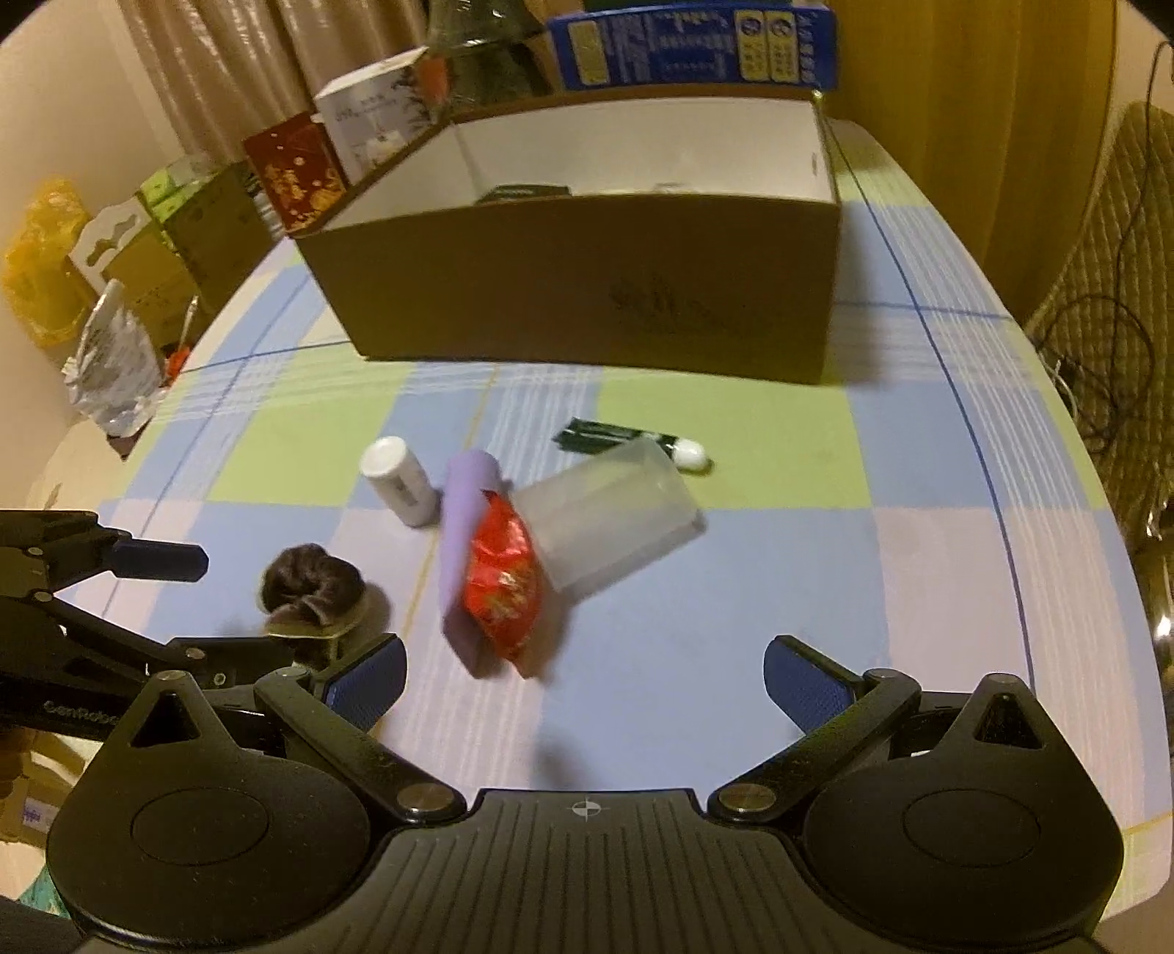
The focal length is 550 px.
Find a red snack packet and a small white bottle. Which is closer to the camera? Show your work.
Red snack packet: at (503, 580), depth ≈ 21.4 cm
Small white bottle: at (400, 481), depth ≈ 26.5 cm
Compare the depths: 21.4 < 26.5
Closer to the camera: red snack packet
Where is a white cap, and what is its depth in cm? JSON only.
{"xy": [691, 455], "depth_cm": 27.1}
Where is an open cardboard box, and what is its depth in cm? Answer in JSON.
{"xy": [588, 287], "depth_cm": 29.0}
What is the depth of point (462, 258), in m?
0.293
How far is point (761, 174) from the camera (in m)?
0.404
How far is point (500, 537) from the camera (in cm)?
22.8
